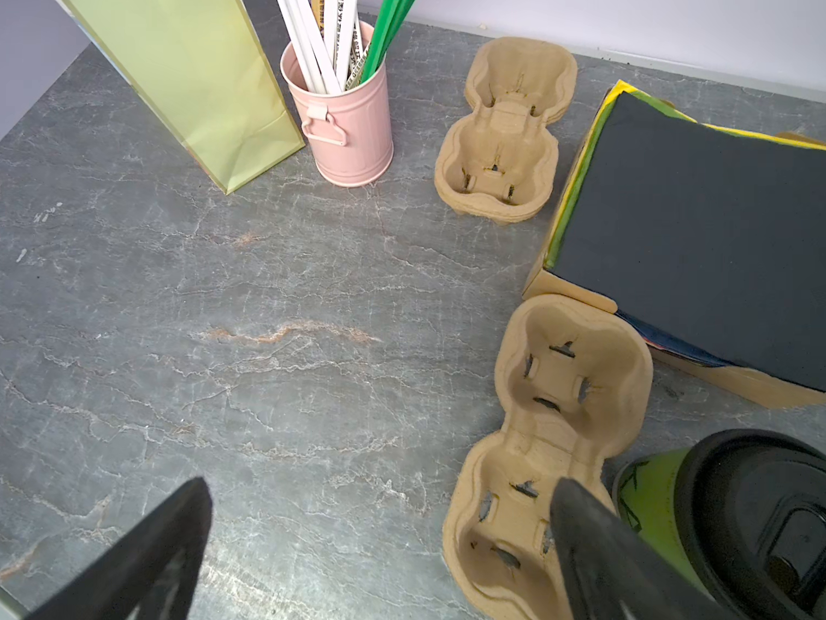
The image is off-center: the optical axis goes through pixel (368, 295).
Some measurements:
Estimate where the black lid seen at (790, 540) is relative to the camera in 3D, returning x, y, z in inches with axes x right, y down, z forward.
[7.5, 4.3, 6.7]
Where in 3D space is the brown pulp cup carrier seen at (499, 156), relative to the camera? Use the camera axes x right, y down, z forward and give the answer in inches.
[4.8, -5.1, 14.8]
